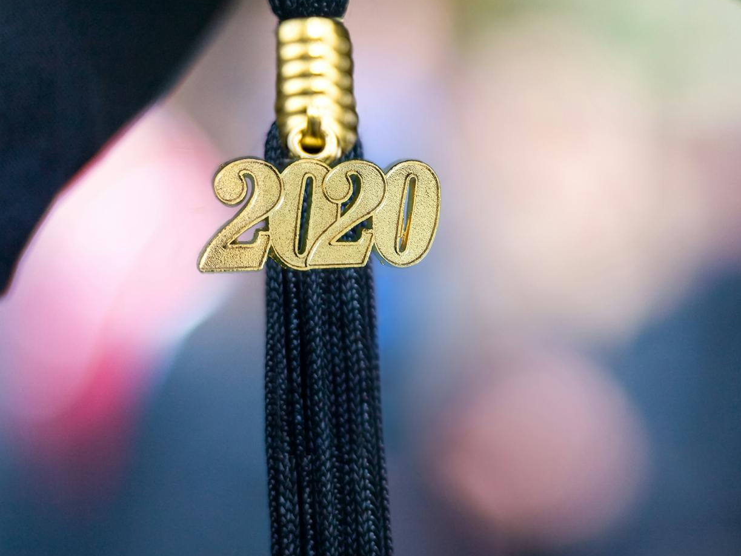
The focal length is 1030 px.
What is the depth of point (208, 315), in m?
0.198
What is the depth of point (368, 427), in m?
0.150
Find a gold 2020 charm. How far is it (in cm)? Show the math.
Location: (310, 181)
Endpoints: (308, 18), (329, 265)
Apparent size = √((329 − 308)² + (265 − 18)²) = 248 px
Real size ≈ 3.3 cm
Distance = focal length × real size ÷ apparent size = 1030 × 3.3 ÷ 248 = 13.7 cm
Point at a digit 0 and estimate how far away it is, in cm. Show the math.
Location: (292, 213)
Endpoints: (288, 267), (313, 159)
Apparent size = √((313 − 288)² + (267 − 159)²) = 111 px
Real size ≈ 1.4 cm
Distance = focal length × real size ÷ apparent size = 1030 × 1.4 ÷ 111 = 13.0 cm
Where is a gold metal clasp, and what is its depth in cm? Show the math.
Location: (315, 89)
Endpoints: (311, 18), (323, 162)
Apparent size = √((323 − 311)² + (162 − 18)²) = 144 px
Real size ≈ 1.9 cm
Distance = focal length × real size ÷ apparent size = 1030 × 1.9 ÷ 144 = 13.6 cm
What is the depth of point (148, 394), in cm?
19.7
